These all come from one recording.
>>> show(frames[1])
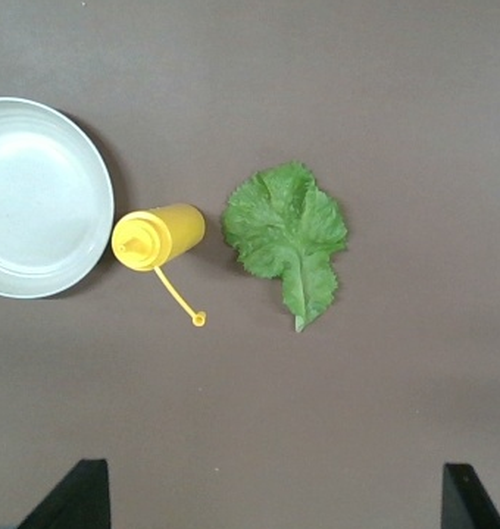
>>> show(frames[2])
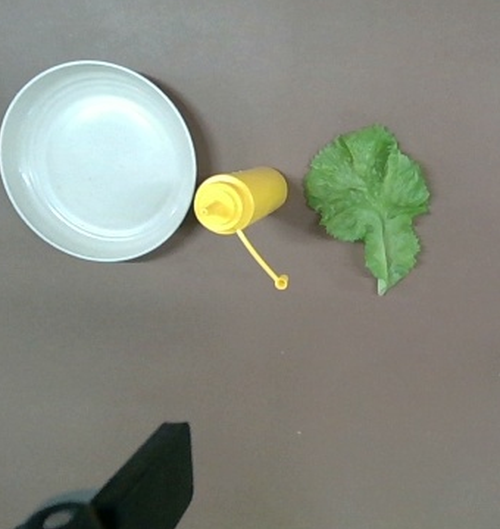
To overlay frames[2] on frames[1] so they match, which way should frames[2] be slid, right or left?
left
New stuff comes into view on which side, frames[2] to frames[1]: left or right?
right
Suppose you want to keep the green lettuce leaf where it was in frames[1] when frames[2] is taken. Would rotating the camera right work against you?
no
